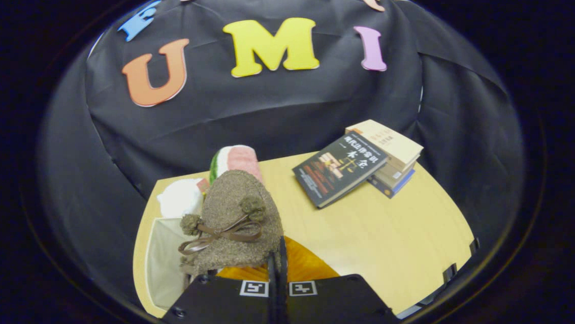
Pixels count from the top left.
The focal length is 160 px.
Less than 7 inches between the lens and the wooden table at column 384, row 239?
No

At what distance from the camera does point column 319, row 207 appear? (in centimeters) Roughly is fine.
44 centimeters

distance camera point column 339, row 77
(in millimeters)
608 millimeters

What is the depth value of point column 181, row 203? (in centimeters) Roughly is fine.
35 centimeters

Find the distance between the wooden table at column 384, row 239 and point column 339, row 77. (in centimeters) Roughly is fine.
72 centimeters

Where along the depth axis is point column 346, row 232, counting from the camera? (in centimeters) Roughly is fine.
37 centimeters

